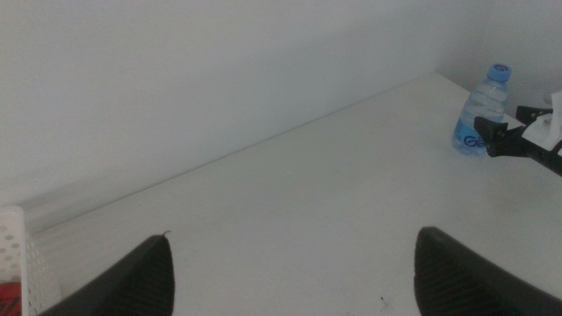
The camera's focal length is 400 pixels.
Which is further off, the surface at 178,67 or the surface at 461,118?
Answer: the surface at 461,118
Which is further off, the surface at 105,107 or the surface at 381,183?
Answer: the surface at 381,183
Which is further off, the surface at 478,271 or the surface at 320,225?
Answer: the surface at 320,225
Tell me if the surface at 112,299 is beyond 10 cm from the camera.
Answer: no
